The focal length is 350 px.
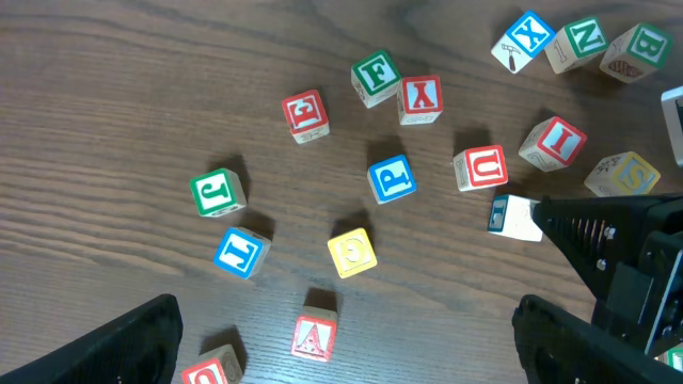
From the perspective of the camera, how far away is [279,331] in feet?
0.94

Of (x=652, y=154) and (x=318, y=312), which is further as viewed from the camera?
(x=652, y=154)

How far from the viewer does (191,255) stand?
0.957 ft

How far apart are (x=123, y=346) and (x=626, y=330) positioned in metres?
0.21

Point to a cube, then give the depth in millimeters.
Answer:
[314,336], 256 millimeters

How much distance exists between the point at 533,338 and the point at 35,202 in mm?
379

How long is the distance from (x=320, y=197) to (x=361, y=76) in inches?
4.11

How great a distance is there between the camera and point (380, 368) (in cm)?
28.2

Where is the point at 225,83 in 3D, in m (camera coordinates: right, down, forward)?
(-0.104, -0.096, 0.305)

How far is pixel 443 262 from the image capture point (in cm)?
29.0

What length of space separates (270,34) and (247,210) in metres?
0.16

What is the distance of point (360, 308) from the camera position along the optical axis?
11.29 inches

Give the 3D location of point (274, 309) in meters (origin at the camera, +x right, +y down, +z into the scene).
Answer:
(-0.057, 0.097, 0.287)

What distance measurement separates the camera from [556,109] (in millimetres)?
301

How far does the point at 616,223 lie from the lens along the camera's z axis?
0.616ft

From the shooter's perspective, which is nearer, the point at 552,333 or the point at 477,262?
the point at 552,333

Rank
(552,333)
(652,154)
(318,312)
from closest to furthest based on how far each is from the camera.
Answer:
(552,333) < (318,312) < (652,154)

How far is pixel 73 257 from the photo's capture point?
0.957 ft
